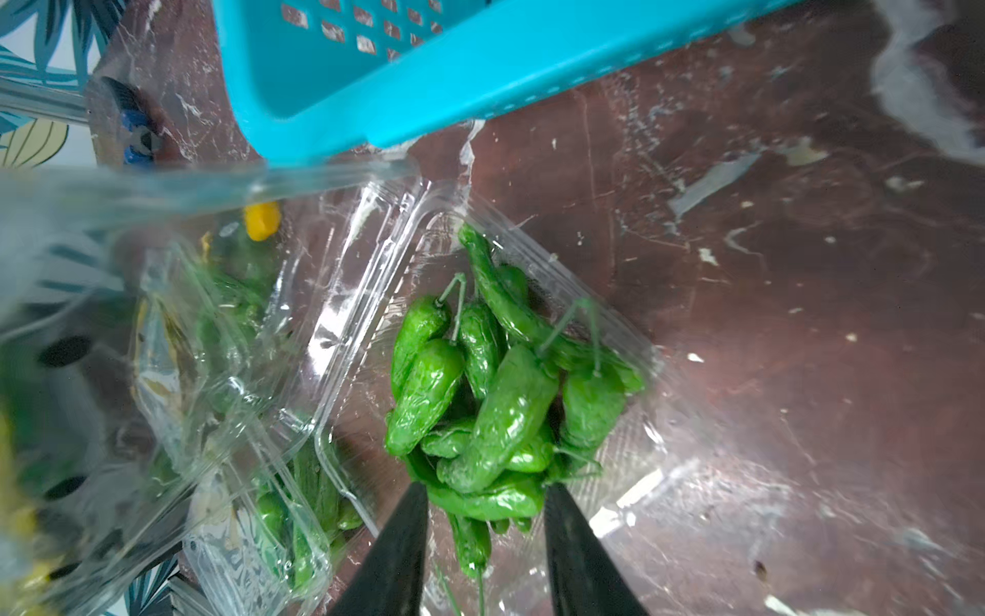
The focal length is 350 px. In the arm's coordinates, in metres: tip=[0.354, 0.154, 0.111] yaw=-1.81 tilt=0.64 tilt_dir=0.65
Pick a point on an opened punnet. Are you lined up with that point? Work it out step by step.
Opened punnet: pixel (645, 468)
Spot straight below the gripper: (553, 425)
Offset right in the image ≈ 0.033 m
Offset up in the image ≈ -0.028 m
Image right, in the arm's axes = (cos(yaw), sin(yaw)) = (cos(-1.81), sin(-1.81)) = (-0.237, -0.972)
Image up, in the arm's axes = (-sin(yaw), cos(yaw)) = (0.972, -0.237)
Move = offset right × image right + offset up × image up = 0.033 × (-0.237, -0.972) + (-0.028) × (0.972, -0.237) = (-0.035, -0.025) m
Goal = tip + move = (0.354, 0.154) + (-0.035, -0.025) = (0.319, 0.129) m
Length of the move = √((-0.035)² + (-0.025)²) = 0.043 m
Lined up (within 0.02 m)? 0.043 ≥ 0.02, so no
